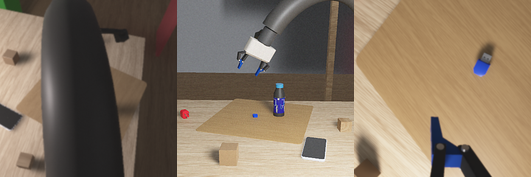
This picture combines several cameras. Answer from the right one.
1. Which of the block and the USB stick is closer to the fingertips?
USB stick
